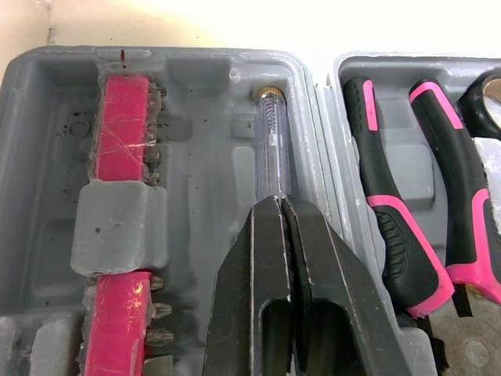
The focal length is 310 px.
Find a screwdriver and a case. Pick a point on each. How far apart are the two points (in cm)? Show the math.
Screwdriver: at (270, 149), depth ≈ 12.3 cm
Case: at (47, 59), depth ≈ 12.0 cm
Difference in the image plane ≈ 9.4 cm
Depth difference = 12.3 − 12.0 = 0.3 cm
Total distance = √(difference in the image plane² + depth difference²) = √(9.4² + 0.3²) = 9.4 cm
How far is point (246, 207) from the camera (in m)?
0.12
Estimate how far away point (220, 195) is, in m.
0.12
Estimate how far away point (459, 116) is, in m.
0.14
